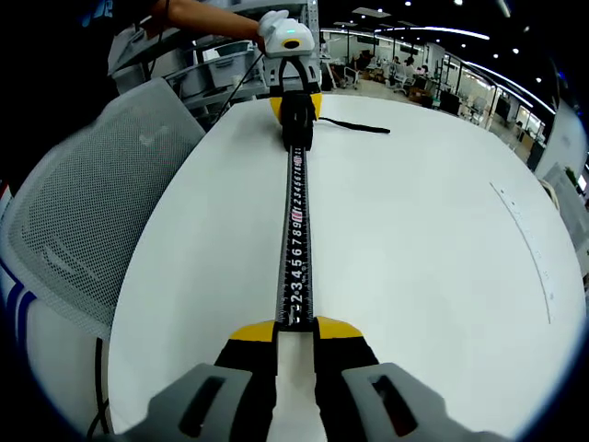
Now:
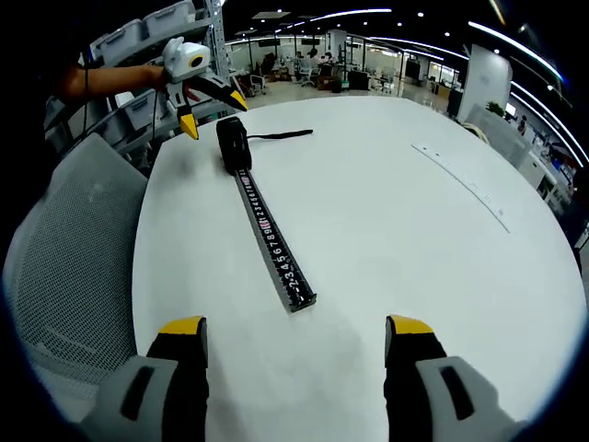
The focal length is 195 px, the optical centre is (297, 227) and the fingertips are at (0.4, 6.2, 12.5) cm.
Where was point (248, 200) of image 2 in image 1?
[292, 182]
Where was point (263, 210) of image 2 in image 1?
[302, 199]
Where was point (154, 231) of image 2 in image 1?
[187, 185]
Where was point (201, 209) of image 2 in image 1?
[241, 176]
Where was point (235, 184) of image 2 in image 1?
[286, 162]
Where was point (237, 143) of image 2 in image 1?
[300, 117]
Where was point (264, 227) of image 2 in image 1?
[295, 219]
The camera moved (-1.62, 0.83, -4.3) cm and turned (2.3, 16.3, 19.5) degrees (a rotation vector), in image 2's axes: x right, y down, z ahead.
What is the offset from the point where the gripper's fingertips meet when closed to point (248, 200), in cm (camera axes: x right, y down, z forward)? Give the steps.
In image 1: (292, 182)
Lens distortion: small
Without the rotation = (292, 182) rotated by (-2.3, -16.3, -19.5) degrees = (221, 202)
Parallax in x = 221 - 248 = -27 px
Pixels from centre = 221 - 297 = -76 px
Depth = (focal length × move right - pixels from centre × move ahead) / parallax = (195 × (-1.62) - (-76) × (-4.3)) / (-27) = (-315.9 - 326.8) / (-27) = -642.7 / (-27) = 23.8 cm
Right of the camera ≈ -6.2 cm
Down from the camera ≈ -3.5 cm
Offset = (right, down, depth) - fingertips = (-6.2, -3.5, 23.8) - (0.4, 6.2, 12.5) = (-6.6, -9.7, 11.3) cm
Between the fingers? no
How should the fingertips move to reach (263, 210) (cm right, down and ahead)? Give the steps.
In image 1: (302, 199)
Lens distortion: small
Without the rotation = (302, 199) rotated by (-2.3, -16.3, -19.5) degrees = (238, 215)
Parallax in x = 238 - 263 = -25 px
Pixels from centre = 238 - 297 = -59 px
Depth = (focal length × move right - pixels from centre × move ahead) / parallax = (195 × (-1.62) - (-59) × (-4.3)) / (-25) = (-315.9 - 253.7) / (-25) = -569.6 / (-25) = 22.8 cm
Right of the camera ≈ -4.1 cm
Down from the camera ≈ -2.1 cm
Offset = (right, down, depth) - fingertips = (-4.1, -2.1, 22.8) - (0.4, 6.2, 12.5) = (-4.5, -8.3, 10.3) cm
Between the fingers? no
